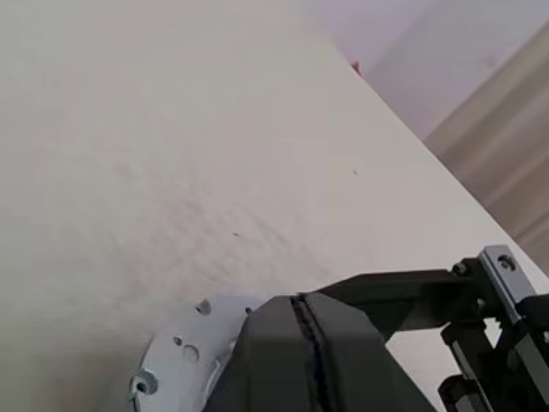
**Question:** Could you estimate how far the surface at (188, 238) is from the camera?
**Answer:** About 29.0 cm.

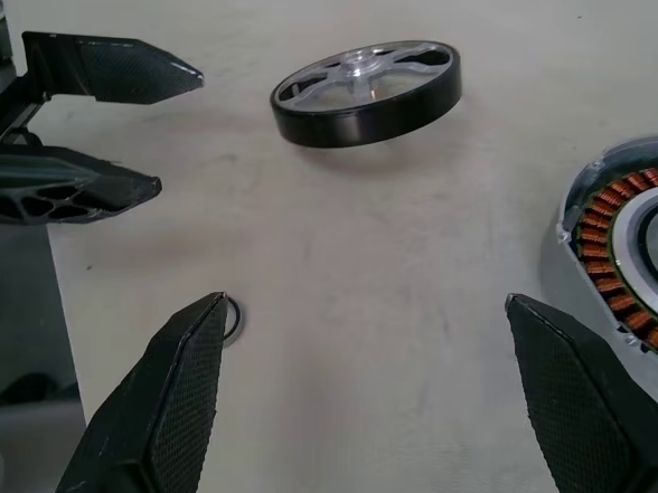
**Question:** Could you estimate how far the surface at (384, 46) is from the camera?
**Answer:** About 20.1 cm.

